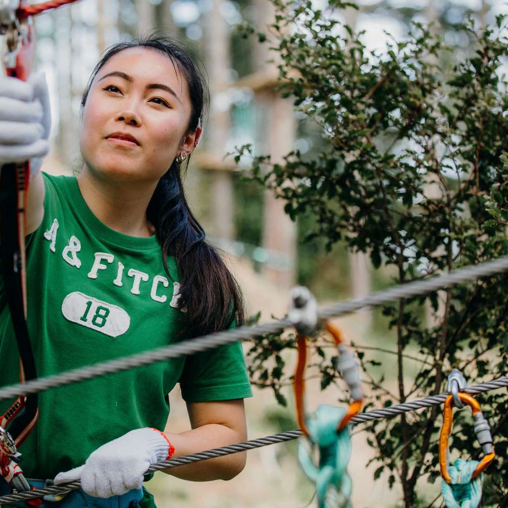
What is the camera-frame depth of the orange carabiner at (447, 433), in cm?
263.7
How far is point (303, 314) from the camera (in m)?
2.44
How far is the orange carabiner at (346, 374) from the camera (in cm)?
246.9
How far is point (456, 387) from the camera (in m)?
2.65
